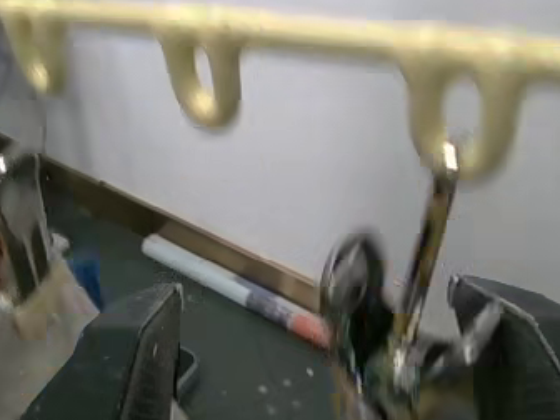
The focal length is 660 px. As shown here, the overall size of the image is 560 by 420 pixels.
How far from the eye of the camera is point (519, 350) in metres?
0.08

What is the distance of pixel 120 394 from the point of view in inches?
2.76

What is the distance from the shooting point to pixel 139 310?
88 millimetres

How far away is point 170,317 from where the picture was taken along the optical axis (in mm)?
94

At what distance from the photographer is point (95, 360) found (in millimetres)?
75

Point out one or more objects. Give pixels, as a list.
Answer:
- free metal clip (394, 367)

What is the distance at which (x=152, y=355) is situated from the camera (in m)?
0.08

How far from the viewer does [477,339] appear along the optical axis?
93mm
